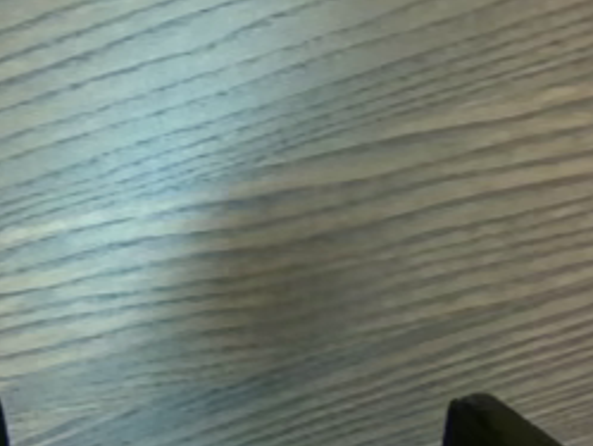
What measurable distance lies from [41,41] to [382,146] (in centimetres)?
13.0

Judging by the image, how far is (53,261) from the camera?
276mm

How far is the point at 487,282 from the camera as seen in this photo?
29.3cm

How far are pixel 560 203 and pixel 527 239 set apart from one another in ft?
0.059

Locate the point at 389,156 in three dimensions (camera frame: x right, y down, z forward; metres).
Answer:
(0.033, -0.025, 0.286)

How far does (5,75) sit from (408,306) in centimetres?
16.9

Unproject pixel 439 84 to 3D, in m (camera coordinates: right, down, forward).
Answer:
(0.052, -0.051, 0.286)

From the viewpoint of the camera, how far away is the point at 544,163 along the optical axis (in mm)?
292

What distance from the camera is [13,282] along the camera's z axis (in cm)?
27.5

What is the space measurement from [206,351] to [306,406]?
0.041m

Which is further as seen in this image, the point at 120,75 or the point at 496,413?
the point at 120,75

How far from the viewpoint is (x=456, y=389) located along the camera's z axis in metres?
0.295

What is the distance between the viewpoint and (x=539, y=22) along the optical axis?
288 mm

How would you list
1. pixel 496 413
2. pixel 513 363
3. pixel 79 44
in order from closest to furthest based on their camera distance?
pixel 496 413 < pixel 79 44 < pixel 513 363

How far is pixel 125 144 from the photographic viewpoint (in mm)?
276

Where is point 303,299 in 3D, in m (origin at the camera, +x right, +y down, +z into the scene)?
(0.002, 0.027, 0.287)

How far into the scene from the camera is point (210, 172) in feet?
0.917

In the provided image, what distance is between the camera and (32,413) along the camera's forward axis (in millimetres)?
279

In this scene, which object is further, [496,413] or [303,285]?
[303,285]

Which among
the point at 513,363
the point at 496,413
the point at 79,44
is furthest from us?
the point at 513,363

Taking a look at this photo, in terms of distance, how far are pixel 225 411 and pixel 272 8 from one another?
0.148 metres

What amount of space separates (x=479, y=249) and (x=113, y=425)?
148 mm

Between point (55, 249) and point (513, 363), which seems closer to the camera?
point (55, 249)
